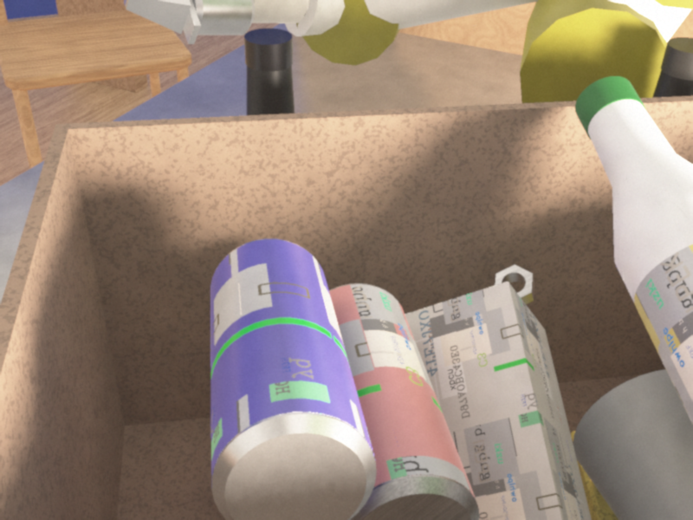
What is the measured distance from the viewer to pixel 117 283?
0.465 m

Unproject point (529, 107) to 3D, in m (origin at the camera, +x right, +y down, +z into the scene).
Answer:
(0.102, -0.085, 0.443)

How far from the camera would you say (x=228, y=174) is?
436 mm

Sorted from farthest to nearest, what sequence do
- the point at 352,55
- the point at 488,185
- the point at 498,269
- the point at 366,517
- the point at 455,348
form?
the point at 352,55 > the point at 498,269 > the point at 488,185 > the point at 455,348 > the point at 366,517

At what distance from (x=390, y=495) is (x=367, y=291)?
0.123 meters

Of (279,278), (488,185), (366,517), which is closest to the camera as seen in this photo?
(366,517)

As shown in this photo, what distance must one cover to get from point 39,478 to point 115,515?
0.598 ft

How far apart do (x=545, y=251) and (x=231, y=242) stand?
0.197m

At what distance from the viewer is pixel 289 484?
0.250m

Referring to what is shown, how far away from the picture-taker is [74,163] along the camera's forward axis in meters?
0.416

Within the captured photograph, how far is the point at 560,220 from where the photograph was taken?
491 millimetres

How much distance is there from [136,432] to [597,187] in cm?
33.4

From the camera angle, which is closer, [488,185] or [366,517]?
[366,517]

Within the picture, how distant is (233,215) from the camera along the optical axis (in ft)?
1.481

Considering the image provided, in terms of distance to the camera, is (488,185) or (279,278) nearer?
(279,278)

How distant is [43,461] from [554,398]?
0.245m

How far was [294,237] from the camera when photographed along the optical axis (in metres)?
0.466

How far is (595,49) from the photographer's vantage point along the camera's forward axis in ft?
1.841

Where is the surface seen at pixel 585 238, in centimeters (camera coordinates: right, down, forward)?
(15.1, -1.3, 50.3)

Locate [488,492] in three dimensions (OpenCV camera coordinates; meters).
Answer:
(0.063, 0.104, 0.354)

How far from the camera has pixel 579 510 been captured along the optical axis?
1.218ft

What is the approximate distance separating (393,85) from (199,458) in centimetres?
64.1

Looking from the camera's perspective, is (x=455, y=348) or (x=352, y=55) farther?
(x=352, y=55)
